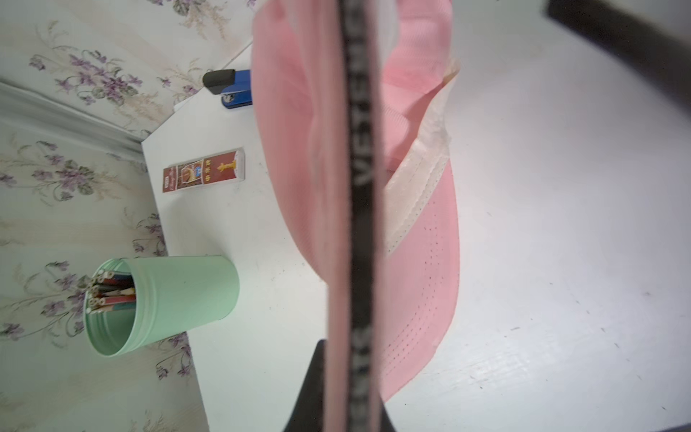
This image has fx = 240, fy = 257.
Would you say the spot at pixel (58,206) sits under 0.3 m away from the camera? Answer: no
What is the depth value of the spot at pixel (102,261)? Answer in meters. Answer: about 0.433 m
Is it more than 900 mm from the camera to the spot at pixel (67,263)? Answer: no
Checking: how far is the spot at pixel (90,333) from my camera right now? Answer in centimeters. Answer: about 29.7 cm
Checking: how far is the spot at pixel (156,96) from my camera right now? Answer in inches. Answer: about 20.4 in
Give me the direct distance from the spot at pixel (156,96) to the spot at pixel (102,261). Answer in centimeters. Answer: about 32.7 cm
